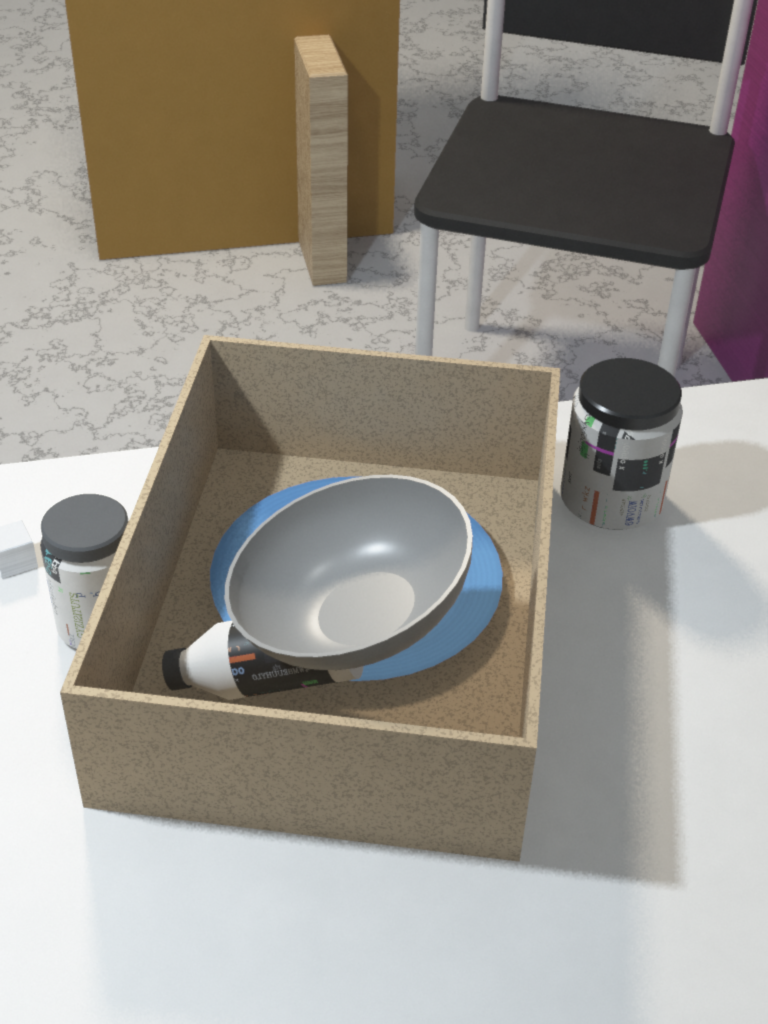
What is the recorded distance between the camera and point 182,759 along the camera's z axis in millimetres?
901

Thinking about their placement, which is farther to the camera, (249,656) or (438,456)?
(438,456)

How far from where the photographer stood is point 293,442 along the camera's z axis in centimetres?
122.5

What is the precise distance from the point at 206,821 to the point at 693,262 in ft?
4.241

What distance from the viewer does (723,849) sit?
937mm

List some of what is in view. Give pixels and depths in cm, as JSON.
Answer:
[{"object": "bowl", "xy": [351, 572], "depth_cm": 99.4}]

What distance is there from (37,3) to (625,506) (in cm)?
313.0

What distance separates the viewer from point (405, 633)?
871 millimetres

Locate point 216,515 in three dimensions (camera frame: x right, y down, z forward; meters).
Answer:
(-0.142, 0.003, 1.174)

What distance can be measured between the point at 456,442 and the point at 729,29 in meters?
1.239

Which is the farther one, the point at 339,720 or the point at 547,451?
the point at 547,451

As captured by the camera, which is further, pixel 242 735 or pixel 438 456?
pixel 438 456

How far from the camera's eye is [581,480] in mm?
1152

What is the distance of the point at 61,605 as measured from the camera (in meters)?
1.026

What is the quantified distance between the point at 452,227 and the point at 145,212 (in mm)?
906

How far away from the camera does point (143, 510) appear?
100.4 centimetres

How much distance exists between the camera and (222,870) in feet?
3.006

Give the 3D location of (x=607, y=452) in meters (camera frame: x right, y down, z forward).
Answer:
(0.180, -0.048, 1.117)
